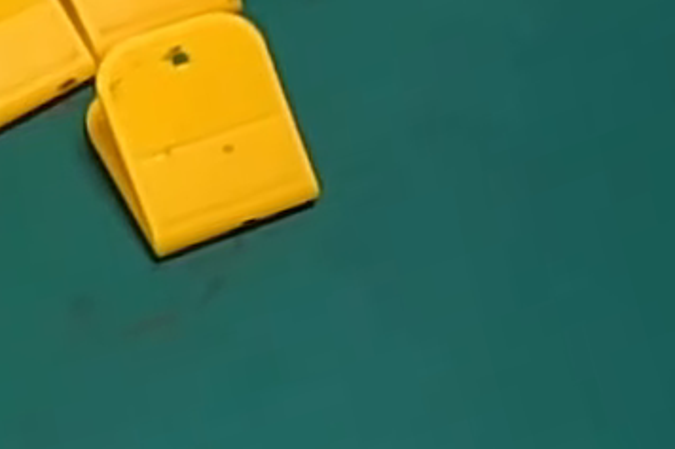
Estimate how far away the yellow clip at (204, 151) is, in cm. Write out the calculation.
Edges: (153, 30), (230, 234)
Physical size ≈ 5.7 cm
Size in the image = √((230 − 153)² + (234 − 30)²) = 218 px
Focal length ≈ 1390 px
Distance from the camera = focal length × physical size ÷ size in the image = 1390 × 5.7 ÷ 218 = 36.3 cm
